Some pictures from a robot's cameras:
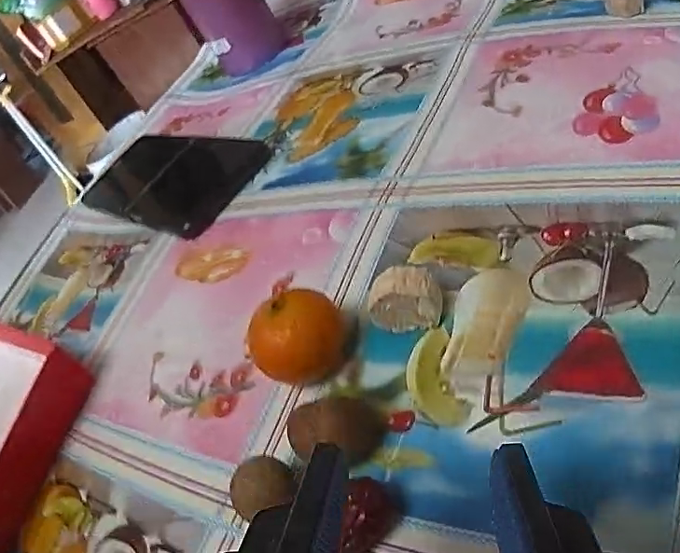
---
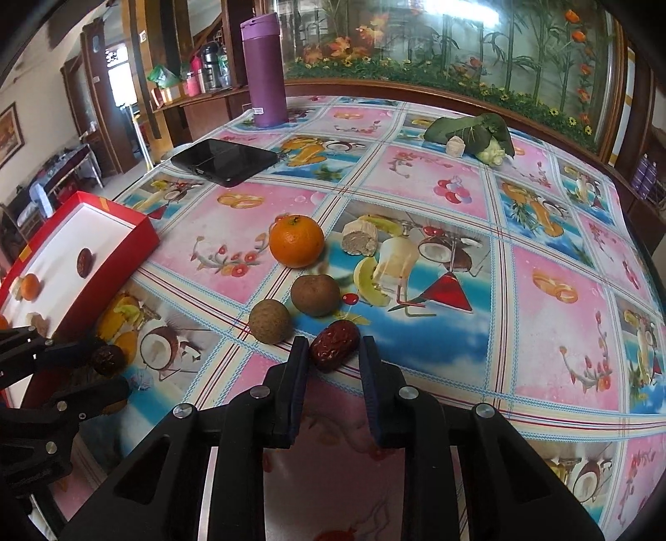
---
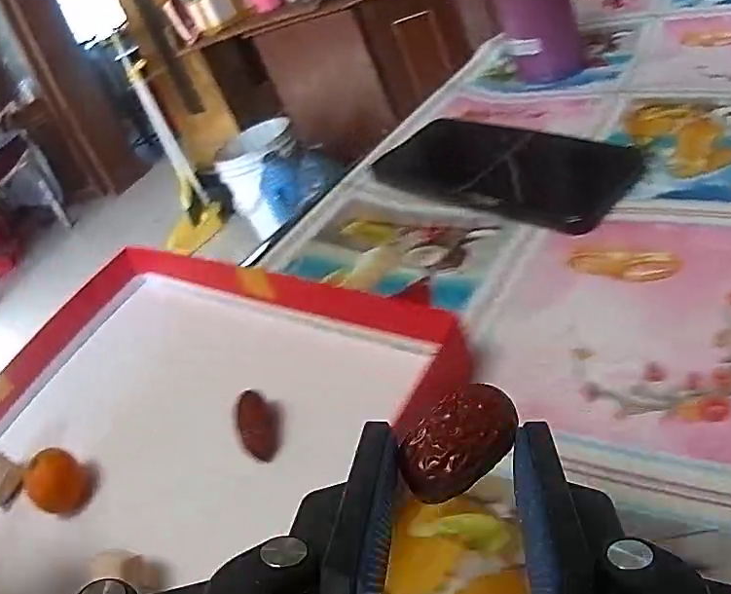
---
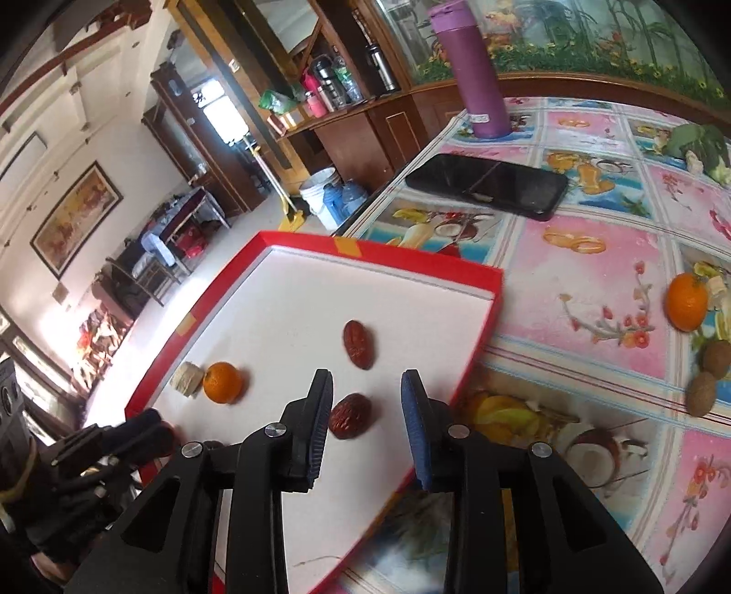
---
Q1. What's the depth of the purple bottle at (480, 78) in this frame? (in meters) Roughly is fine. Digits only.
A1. 0.26

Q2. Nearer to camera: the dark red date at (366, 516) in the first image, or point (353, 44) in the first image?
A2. dark red date at (366, 516) in the first image

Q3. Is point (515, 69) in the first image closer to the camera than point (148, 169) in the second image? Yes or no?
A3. yes

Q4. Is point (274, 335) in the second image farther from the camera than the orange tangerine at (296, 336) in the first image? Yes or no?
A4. no

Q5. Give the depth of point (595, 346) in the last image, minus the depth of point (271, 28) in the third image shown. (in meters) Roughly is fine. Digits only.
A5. -1.45

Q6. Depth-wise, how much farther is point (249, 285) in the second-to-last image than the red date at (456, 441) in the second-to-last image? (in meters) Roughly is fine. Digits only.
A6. 0.20

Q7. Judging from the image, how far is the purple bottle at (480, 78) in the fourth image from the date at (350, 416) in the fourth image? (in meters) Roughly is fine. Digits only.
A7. 0.42

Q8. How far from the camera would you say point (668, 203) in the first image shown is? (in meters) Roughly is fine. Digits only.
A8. 0.18

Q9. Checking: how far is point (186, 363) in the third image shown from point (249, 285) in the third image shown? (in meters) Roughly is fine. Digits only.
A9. 0.05

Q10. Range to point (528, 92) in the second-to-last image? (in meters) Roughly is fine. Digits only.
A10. 0.45

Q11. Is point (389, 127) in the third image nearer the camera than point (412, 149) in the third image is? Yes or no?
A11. no

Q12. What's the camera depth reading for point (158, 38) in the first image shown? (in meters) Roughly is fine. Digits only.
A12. 1.46

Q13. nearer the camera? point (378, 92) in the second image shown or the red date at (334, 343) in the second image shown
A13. red date at (334, 343) in the second image shown

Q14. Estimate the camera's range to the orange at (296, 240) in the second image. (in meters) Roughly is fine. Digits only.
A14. 0.15

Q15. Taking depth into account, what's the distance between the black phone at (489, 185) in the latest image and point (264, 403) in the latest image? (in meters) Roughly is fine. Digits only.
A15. 0.27

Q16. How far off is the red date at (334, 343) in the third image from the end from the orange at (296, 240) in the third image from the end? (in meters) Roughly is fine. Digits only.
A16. 0.07

